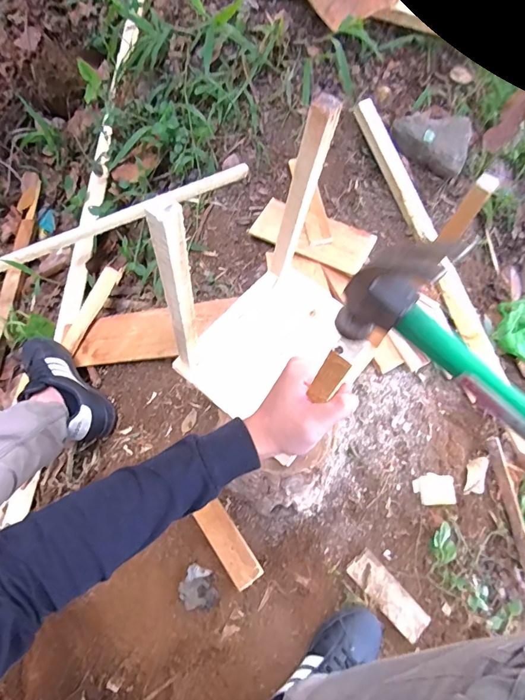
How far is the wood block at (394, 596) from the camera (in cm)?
69.0
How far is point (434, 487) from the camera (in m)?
0.738
